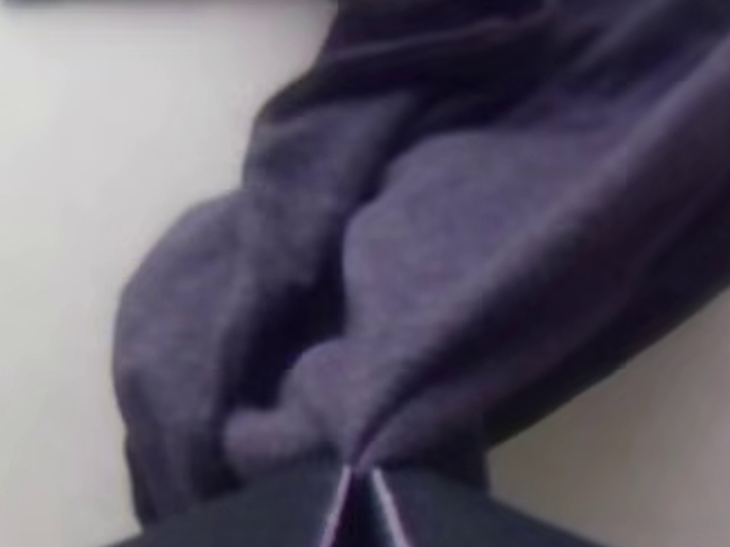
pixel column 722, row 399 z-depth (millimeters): 245
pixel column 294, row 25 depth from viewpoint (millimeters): 280
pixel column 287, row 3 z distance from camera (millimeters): 281
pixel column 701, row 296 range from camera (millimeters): 250
